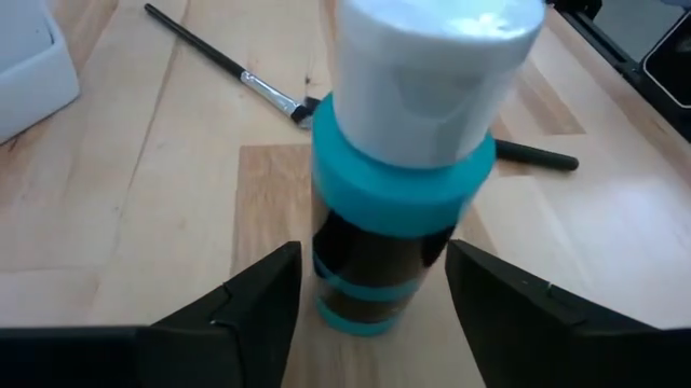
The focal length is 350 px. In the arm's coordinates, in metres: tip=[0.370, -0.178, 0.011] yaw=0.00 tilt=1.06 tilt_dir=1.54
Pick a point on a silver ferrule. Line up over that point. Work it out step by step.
Silver ferrule: at (282, 101)
Where the gripper would land: (372, 287)
Offset right in the image ≈ -0.044 m
Offset up in the image ≈ 0.097 m
Image right, in the arm's axes = (cos(yaw), sin(yaw)) = (cos(0.00), sin(0.00)) = (1.000, 0.000)
Image up, in the arm's axes = (-sin(yaw), cos(yaw)) = (0.000, 1.000)
Move = offset right * image right + offset up * image up = -0.044 * (1.000, 0.000) + 0.097 * (0.000, 1.000) = (-0.044, 0.097) m
Target = tip + move = (0.370, -0.178) + (-0.044, 0.097) = (0.326, -0.081) m
Length of the move = sqrt((-0.044)^2 + 0.097^2) = 0.107 m
Lined up already (within 0.02 m)? 0.107 >= 0.02, so no
